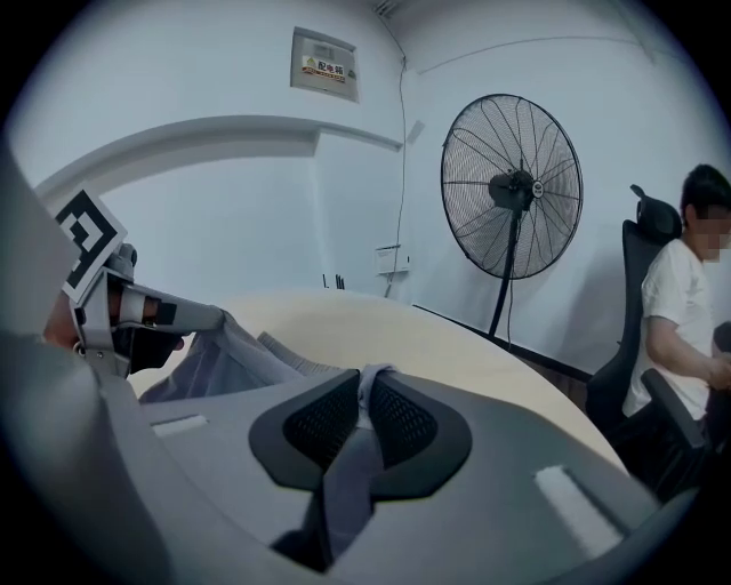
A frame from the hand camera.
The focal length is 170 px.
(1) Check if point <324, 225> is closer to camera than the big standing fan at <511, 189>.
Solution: No.
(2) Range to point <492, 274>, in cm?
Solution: 63.9
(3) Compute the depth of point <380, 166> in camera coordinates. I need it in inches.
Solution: 41.1
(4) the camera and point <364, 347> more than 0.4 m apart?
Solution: No.
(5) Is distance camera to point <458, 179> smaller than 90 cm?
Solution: Yes.
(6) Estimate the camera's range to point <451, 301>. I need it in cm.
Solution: 127.3
